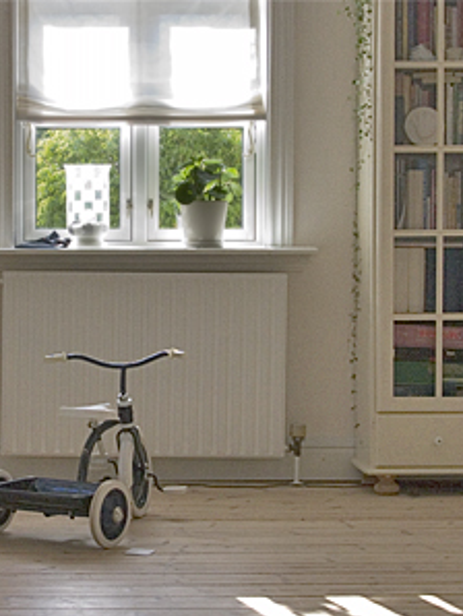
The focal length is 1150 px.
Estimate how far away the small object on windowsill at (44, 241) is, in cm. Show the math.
Opposite edges: (17, 244), (70, 244)
Actual size ≈ 19.2 cm
Size in the image = 70 - 17 = 53 px
Depth = focal length · actual size / size in the image = 1150 · 19.2 / 53 = 416.6 cm
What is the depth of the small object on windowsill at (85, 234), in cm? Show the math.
Opposite edges: (68, 229), (107, 230)
Actual size ≈ 14.4 cm
Size in the image = √((107 - 68)² + (230 - 229)²) = 39 px
Depth = focal length · actual size / size in the image = 1150 · 14.4 / 39 = 424.6 cm
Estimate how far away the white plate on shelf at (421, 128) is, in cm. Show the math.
Opposite edges: (421, 106), (421, 146)
Actual size ≈ 13.8 cm
Size in the image = 146 - 106 = 40 px
Depth = focal length · actual size / size in the image = 1150 · 13.8 / 40 = 396.8 cm
